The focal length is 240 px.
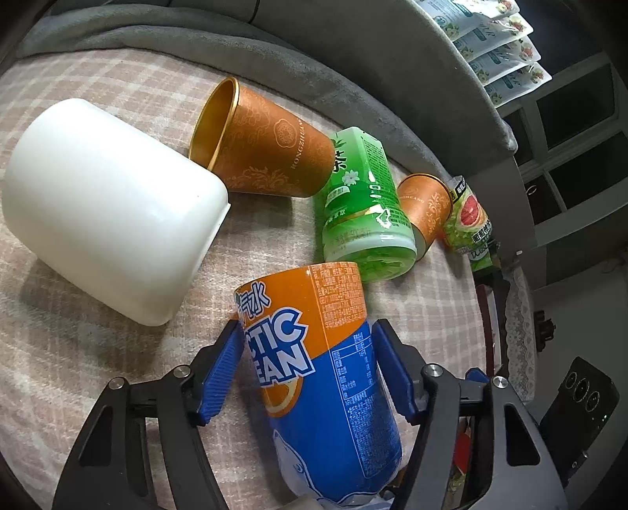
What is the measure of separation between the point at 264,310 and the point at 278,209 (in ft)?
0.34

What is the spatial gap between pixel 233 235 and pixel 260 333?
0.08 meters

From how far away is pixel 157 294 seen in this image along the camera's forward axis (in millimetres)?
65

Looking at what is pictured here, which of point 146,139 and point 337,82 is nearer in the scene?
point 146,139

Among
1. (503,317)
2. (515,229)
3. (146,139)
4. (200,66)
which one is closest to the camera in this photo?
(146,139)

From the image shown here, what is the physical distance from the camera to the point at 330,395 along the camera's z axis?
0.268 feet

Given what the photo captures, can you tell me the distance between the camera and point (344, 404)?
0.08m

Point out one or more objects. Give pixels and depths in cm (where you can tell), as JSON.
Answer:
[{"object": "smaller orange cup", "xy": [425, 212], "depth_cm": 20.1}, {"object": "green cup", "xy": [364, 204], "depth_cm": 15.0}, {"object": "folded grey blanket", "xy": [165, 35]}, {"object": "white cup", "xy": [105, 207], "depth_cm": 5.1}, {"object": "orange-and-blue cup", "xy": [322, 372], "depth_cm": 8.4}, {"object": "large orange patterned cup", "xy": [267, 141], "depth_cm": 11.3}]

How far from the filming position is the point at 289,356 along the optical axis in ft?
0.28

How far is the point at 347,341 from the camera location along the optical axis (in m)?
0.09

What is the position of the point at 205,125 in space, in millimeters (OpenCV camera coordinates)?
(-72, -93, 137)

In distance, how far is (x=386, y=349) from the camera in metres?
0.09

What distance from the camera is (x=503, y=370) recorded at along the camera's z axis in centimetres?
62.6

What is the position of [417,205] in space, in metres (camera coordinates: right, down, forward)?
(0.100, -0.051, 0.204)

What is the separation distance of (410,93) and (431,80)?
0.04 meters

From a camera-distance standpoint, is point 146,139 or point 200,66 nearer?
point 146,139

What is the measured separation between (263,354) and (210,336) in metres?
0.04

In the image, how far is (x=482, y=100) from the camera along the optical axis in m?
0.24
